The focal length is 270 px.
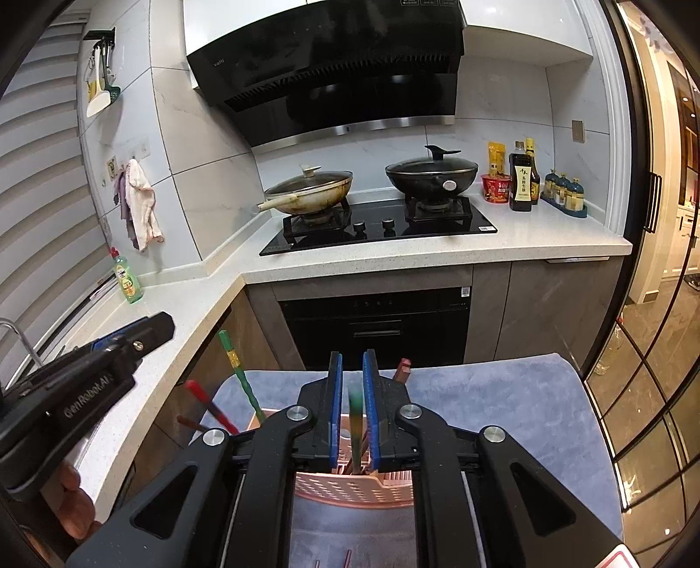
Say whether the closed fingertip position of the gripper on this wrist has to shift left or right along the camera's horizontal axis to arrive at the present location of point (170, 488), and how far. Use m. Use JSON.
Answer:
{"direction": "left", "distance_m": 0.046}

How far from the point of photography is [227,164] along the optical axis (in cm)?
91.6

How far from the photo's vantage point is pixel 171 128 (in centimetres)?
58.8

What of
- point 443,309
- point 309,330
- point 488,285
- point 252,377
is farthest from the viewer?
point 309,330

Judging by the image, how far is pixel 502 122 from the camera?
89.6 centimetres

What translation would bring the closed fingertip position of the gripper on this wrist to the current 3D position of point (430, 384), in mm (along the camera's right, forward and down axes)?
(129, 287, 112)

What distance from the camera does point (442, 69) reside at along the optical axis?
0.671 m

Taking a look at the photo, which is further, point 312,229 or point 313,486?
point 312,229

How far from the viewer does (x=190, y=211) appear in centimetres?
72.9

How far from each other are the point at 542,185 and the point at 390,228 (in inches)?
35.16

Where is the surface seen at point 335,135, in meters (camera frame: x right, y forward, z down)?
(-0.069, 1.003, -0.669)

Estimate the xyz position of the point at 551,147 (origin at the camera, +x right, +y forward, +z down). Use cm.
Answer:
(96.8, 89.7, -70.9)

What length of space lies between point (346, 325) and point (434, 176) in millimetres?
539

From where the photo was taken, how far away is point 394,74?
0.737 meters

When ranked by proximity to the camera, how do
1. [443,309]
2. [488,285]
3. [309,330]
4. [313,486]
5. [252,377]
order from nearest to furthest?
[313,486] < [252,377] < [488,285] < [443,309] < [309,330]

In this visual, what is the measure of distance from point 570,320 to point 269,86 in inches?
53.79

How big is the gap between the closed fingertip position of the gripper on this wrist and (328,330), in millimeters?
772

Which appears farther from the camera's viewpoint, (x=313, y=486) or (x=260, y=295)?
(x=260, y=295)

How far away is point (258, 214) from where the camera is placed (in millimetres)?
1173

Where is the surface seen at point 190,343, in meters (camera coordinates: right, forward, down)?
(-0.373, 0.540, 0.114)

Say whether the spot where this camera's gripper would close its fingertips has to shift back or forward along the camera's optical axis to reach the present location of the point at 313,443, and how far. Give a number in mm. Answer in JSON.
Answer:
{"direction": "back", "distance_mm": 62}

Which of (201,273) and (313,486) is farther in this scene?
(201,273)

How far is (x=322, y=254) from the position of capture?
780mm

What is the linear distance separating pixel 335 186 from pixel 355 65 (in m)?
0.452

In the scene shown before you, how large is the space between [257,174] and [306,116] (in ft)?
1.292

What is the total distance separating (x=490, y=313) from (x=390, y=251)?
1.240 feet

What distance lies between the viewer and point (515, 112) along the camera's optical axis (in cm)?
85.5
